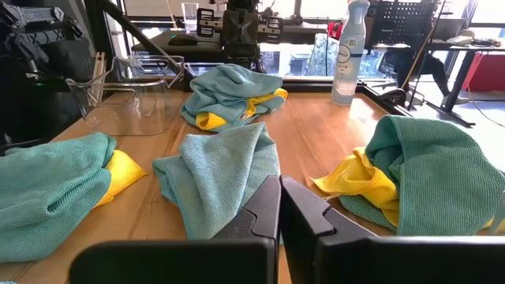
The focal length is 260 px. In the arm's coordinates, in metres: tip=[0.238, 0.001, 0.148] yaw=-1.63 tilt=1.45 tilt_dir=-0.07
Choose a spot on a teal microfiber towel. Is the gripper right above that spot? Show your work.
Teal microfiber towel: at (55, 177)
Spot straight below the gripper: below the picture
Offset right in the picture ≈ -0.243 m
Offset up in the picture ≈ 0.154 m
Picture right, in the arm's axes = (cos(yaw), sin(yaw)) = (cos(-1.63), sin(-1.63)) = (-0.059, -0.998)
Picture up, in the arm's axes = (-sin(yaw), cos(yaw)) = (0.998, -0.059)
Move = offset right × picture right + offset up × picture up = -0.243 × (-0.059, -0.998) + 0.154 × (0.998, -0.059) = (0.168, 0.233) m
Goal = tip + move = (0.238, 0.001) + (0.168, 0.233) = (0.406, 0.234) m
Length of the move = √(0.168² + 0.233²) = 0.287 m
Lined up (within 0.02 m)? 0.287 ≥ 0.02, so no
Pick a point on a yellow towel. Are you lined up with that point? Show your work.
Yellow towel: at (209, 121)
Spot straight below the gripper: below the picture
Offset right in the picture ≈ -0.099 m
Offset up in the picture ≈ 0.377 m
Picture right, in the arm's axes = (cos(yaw), sin(yaw)) = (cos(-1.63), sin(-1.63)) = (-0.059, -0.998)
Picture up, in the arm's axes = (-sin(yaw), cos(yaw)) = (0.998, -0.059)
Move = offset right × picture right + offset up × picture up = -0.099 × (-0.059, -0.998) + 0.377 × (0.998, -0.059) = (0.382, 0.077) m
Goal = tip + move = (0.238, 0.001) + (0.382, 0.077) = (0.620, 0.078) m
Length of the move = √(0.382² + 0.077²) = 0.390 m
Lined up (within 0.02 m)? 0.390 ≥ 0.02, so no
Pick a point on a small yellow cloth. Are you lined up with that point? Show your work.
Small yellow cloth: at (127, 172)
Spot straight below the gripper: below the picture
Offset right in the picture ≈ -0.191 m
Offset up in the picture ≈ 0.214 m
Picture right, in the arm's axes = (cos(yaw), sin(yaw)) = (cos(-1.63), sin(-1.63)) = (-0.059, -0.998)
Picture up, in the arm's axes = (-sin(yaw), cos(yaw)) = (0.998, -0.059)
Move = offset right × picture right + offset up × picture up = -0.191 × (-0.059, -0.998) + 0.214 × (0.998, -0.059) = (0.225, 0.178) m
Goal = tip + move = (0.238, 0.001) + (0.225, 0.178) = (0.463, 0.179) m
Length of the move = √(0.225² + 0.178²) = 0.287 m
Lined up (within 0.02 m)? 0.287 ≥ 0.02, so no
